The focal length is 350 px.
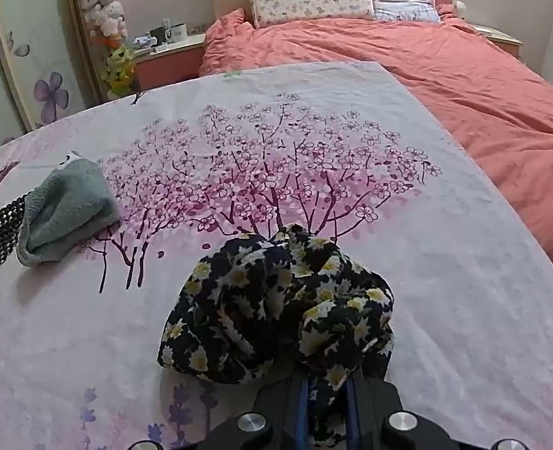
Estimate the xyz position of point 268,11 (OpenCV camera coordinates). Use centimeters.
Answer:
(-8.6, -116.4, 166.3)

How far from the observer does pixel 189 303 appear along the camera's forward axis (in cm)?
11.5

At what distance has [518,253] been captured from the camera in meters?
0.154

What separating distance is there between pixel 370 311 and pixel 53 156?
343 mm

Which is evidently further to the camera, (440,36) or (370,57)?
(440,36)

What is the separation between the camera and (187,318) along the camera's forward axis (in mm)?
112

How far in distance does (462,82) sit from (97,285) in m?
1.237

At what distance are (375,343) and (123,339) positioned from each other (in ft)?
0.373

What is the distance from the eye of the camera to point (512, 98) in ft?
3.074

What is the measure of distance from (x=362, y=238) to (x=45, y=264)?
19.7 cm

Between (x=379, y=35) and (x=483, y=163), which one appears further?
(x=379, y=35)

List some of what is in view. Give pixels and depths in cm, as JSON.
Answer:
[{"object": "black flowered cloth", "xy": [277, 316], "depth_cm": 10.5}, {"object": "tree-printed sheet", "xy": [446, 262], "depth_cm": 15.7}, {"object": "salmon cover", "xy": [491, 113], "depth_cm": 85.8}]

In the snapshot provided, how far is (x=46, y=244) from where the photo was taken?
0.186 m

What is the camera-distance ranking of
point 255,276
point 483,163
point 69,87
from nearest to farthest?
point 255,276 < point 483,163 < point 69,87

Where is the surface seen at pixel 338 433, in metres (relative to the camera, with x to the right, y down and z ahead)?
(0.017, 0.064, 0.094)

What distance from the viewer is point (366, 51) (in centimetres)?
128.4

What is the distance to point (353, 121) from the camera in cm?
26.7

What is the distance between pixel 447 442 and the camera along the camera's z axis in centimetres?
5.6
